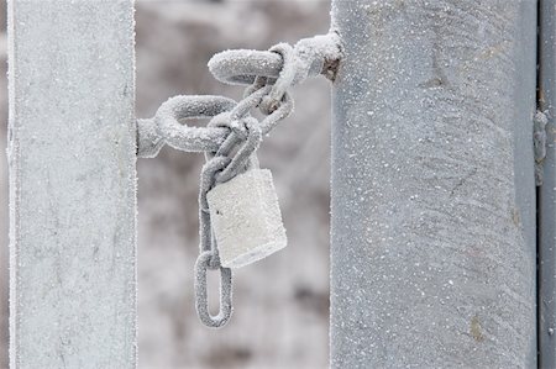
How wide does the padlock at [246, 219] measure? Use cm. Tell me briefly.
About 3.5 cm, judging by the image.
